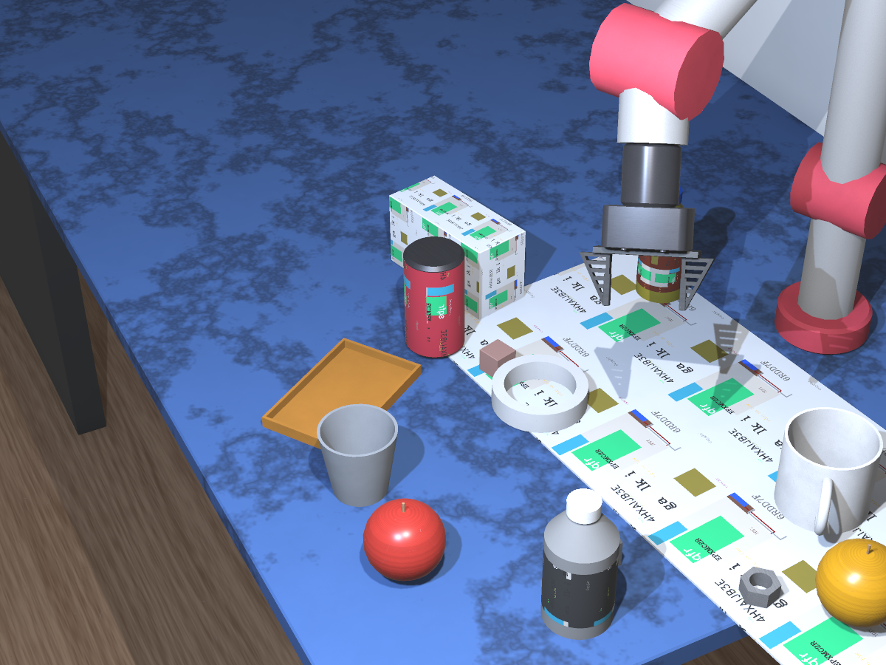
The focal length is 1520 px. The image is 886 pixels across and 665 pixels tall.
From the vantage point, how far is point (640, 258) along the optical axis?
1.73 meters

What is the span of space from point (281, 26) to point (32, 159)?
501 mm

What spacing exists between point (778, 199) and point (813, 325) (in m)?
0.32

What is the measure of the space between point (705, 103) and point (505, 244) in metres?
0.43

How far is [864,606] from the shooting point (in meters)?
1.31

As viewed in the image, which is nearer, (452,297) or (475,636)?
(475,636)

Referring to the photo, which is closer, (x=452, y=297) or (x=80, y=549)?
(x=452, y=297)

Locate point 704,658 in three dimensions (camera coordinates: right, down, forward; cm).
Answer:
(38.0, 47.3, 220.0)

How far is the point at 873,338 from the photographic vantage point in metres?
1.69

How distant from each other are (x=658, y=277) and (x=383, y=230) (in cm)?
36.0

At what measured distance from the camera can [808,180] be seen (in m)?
1.58

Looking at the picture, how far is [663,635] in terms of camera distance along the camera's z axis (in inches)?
53.07

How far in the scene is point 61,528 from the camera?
2.42 meters

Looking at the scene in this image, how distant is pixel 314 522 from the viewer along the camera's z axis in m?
1.47

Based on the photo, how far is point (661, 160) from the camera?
50.56 inches

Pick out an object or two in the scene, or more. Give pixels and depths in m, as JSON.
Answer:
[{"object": "block", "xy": [495, 356], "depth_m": 1.624}, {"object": "can", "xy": [434, 296], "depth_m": 1.613}]

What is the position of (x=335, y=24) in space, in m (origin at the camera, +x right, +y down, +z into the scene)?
(-0.166, -0.476, 2.348)

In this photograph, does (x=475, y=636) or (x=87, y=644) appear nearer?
(x=475, y=636)
